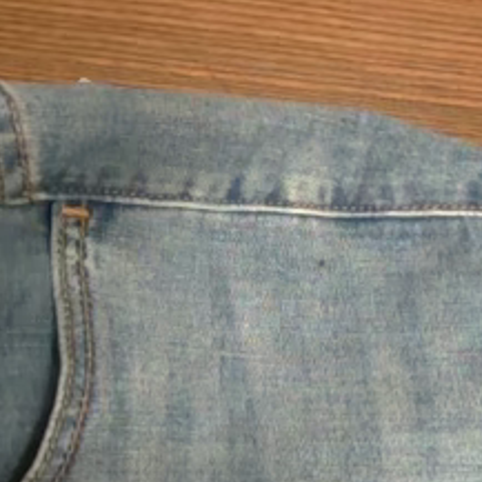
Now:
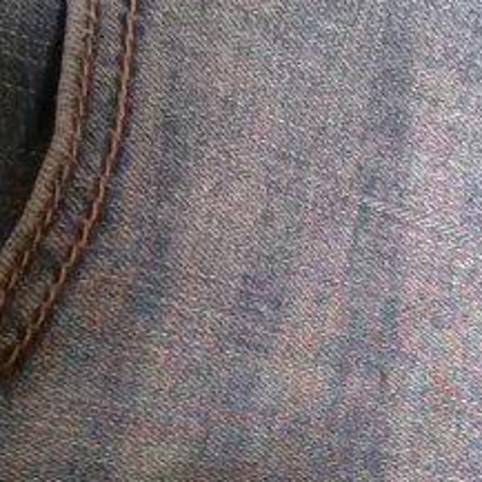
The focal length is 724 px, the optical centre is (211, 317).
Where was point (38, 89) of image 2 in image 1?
[50, 343]
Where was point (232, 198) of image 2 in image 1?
[152, 370]
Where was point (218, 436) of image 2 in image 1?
out of view
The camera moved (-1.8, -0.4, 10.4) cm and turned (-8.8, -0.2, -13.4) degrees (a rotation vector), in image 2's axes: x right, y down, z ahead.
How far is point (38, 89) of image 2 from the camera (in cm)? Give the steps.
Match in image 1: (50, 343)
Lens distortion: small
Without the rotation = (50, 343) rotated by (8.8, 0.2, 13.4) degrees = (62, 194)
Parallax in y = 194 - 89 = 105 px
Pixels from centre = 194 - 317 = -123 px
Depth = (focal length * move down - pixels from centre * move ahead) / parallax = (724 * (-0.4) - (-123) * 10.4) / 105 = (-289.6 - (-1279.2)) / 105 = 989.6 / 105 = 9.4 cm
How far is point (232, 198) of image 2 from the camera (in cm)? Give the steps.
Match in image 1: (152, 370)
Lens distortion: small
Without the rotation = (152, 370) rotated by (8.8, 0.2, 13.4) degrees = (157, 245)
Parallax in x = 157 - 232 = -75 px
Pixels from centre = 157 - 211 = -54 px
Depth = (focal length * move right - pixels from centre * move ahead) / parallax = (724 * (-1.8) - (-54) * 10.4) / (-75) = (-1303.2 - (-561.6)) / (-75) = -741.6 / (-75) = 9.9 cm
